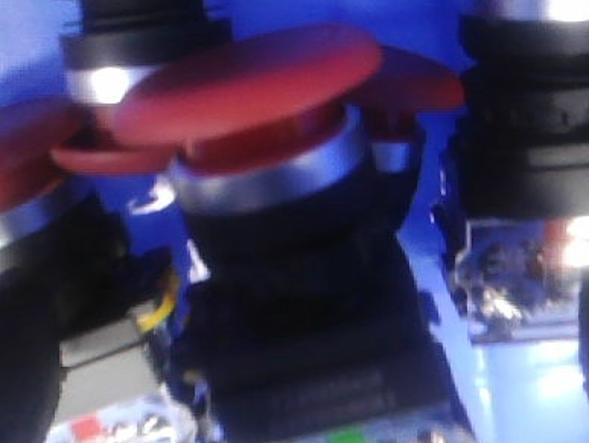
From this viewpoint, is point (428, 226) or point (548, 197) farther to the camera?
point (428, 226)

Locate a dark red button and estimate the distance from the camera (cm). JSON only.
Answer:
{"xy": [247, 89], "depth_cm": 9.3}

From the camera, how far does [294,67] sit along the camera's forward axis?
0.095 meters

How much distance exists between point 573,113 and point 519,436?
0.094 m

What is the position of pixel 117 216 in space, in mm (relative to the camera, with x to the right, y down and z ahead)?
(-34, -1, 148)

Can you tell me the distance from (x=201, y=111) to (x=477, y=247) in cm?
6.5

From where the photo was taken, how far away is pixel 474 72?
0.134 m

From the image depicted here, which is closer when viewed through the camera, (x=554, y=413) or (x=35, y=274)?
(x=35, y=274)

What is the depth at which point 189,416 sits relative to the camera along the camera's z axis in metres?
0.144

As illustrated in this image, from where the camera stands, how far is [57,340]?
4.76 inches

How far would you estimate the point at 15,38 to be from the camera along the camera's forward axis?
0.146 meters

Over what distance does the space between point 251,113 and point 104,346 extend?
0.207 feet

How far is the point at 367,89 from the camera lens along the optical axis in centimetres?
12.4

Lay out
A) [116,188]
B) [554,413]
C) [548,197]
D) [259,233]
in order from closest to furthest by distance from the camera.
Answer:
[259,233] → [548,197] → [116,188] → [554,413]

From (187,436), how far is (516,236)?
0.233 ft

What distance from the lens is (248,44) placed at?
0.376 ft

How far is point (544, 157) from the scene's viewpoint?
12.6 centimetres

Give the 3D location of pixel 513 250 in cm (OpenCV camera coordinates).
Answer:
(3.9, 0.5, 13.5)
